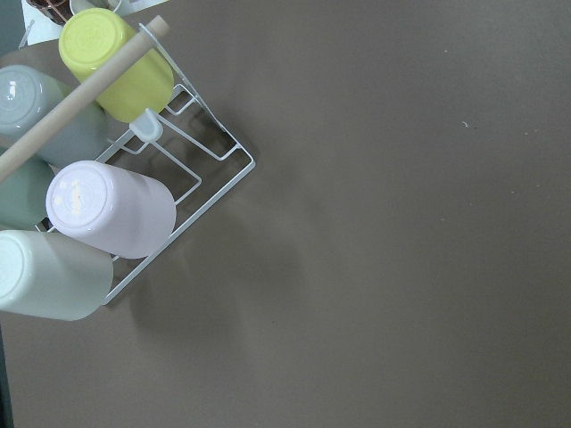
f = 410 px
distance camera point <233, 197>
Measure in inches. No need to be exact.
Somewhere near 18 in.
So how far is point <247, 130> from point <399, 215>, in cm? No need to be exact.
Roughly 19 cm.
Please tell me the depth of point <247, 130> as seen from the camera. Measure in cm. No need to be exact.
Its depth is about 46 cm.
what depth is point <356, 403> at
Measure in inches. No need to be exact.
The depth is 16 in.
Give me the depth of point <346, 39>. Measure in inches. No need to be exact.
It's about 18 in away.
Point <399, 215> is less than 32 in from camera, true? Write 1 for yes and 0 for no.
1
